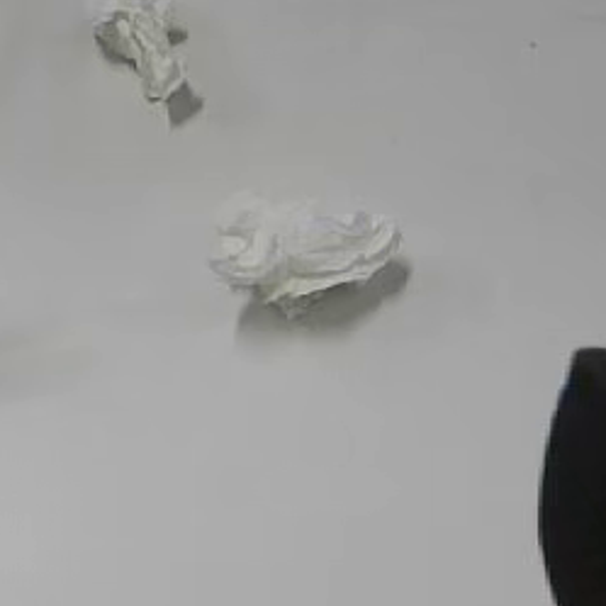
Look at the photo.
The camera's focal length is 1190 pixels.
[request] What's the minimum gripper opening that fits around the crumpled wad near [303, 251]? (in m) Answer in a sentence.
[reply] The crumpled wad near [303, 251] measures 0.037 m across.
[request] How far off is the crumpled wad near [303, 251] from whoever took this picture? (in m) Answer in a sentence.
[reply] Seen from the camera, the crumpled wad near [303, 251] lies at a depth of 0.373 m.
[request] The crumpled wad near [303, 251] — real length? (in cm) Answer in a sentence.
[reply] Along its longest axis, the crumpled wad near [303, 251] measures 5.2 cm.
